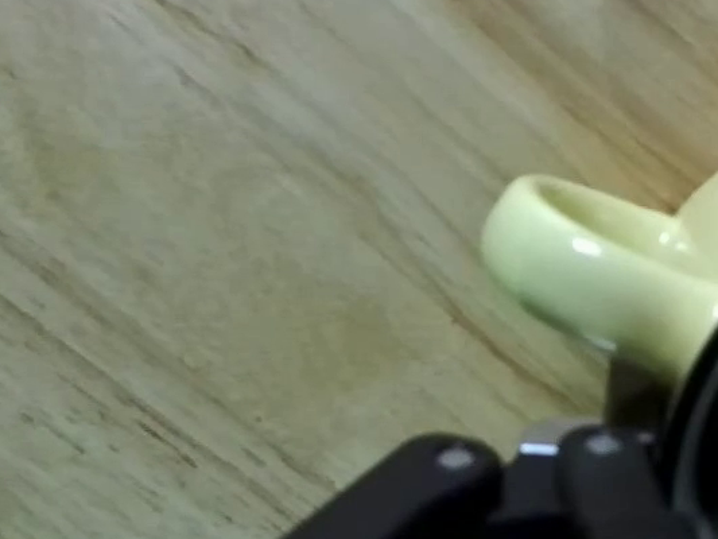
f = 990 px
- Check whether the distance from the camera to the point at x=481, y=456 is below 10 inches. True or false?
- true
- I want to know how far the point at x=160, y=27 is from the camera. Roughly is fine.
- The camera is 8 inches from the point at x=160, y=27.
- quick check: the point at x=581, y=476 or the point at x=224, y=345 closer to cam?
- The point at x=581, y=476, I think.
